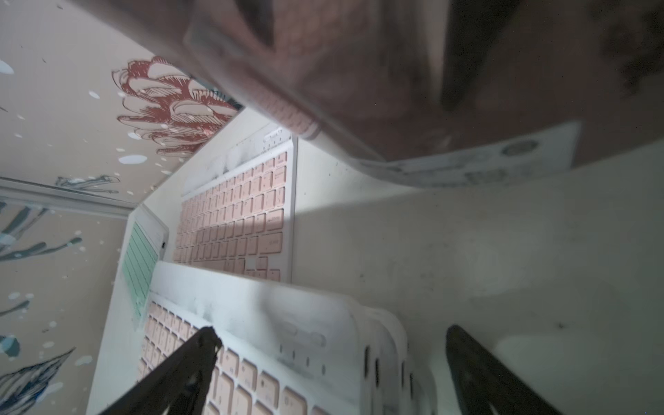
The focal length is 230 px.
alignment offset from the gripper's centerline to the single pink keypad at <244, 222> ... left: 0.081 metres and down: 0.022 metres
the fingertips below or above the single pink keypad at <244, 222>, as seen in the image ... below
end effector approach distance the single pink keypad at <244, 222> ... 0.123 metres
